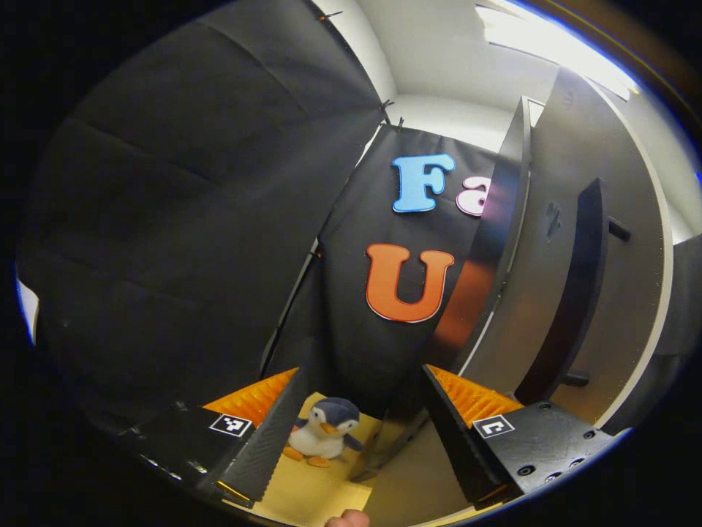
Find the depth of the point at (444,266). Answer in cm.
81.0
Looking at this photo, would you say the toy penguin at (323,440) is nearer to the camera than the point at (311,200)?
Yep
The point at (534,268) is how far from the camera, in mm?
209
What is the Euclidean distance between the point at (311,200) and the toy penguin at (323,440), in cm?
81.7
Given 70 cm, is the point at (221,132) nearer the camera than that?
Yep
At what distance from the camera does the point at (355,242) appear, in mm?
899
